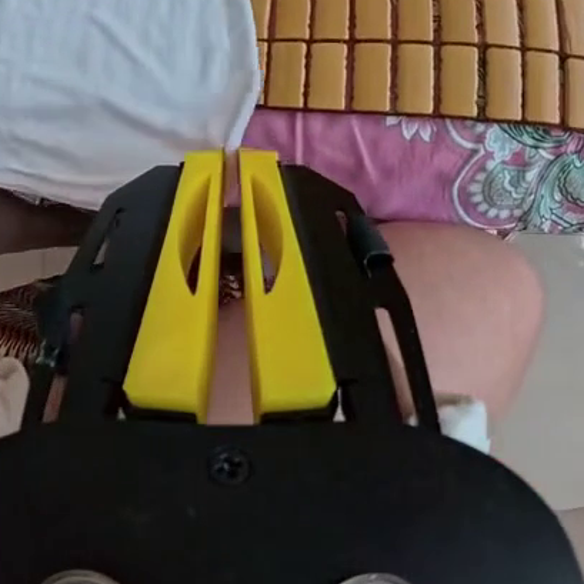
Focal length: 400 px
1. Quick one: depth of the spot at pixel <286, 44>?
7.2 inches
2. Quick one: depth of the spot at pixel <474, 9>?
6.2 inches
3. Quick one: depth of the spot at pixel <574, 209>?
7.9 inches
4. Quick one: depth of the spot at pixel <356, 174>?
8.2 inches
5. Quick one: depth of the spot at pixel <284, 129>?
7.9 inches
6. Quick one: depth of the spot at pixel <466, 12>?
6.3 inches
